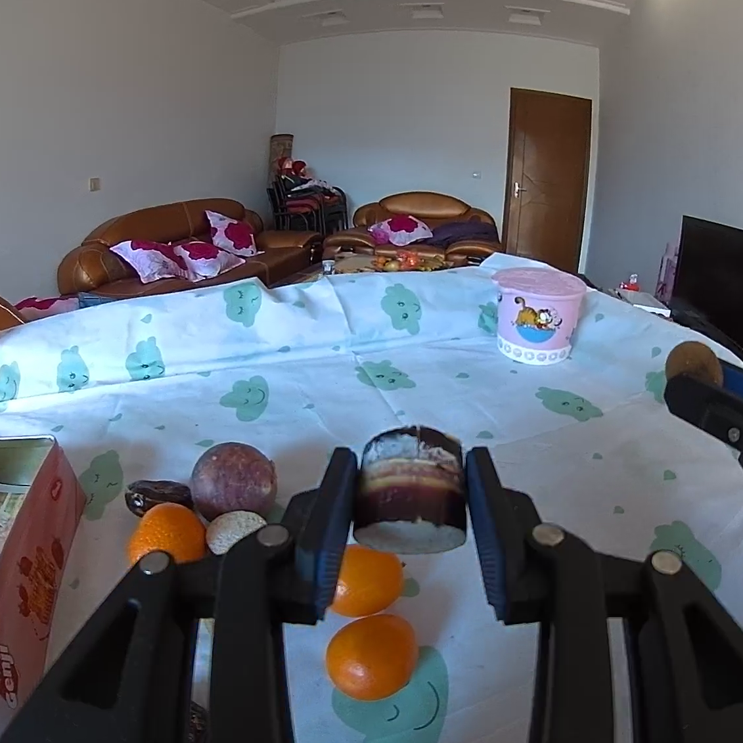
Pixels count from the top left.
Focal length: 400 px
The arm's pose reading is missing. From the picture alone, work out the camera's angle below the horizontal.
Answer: 28°
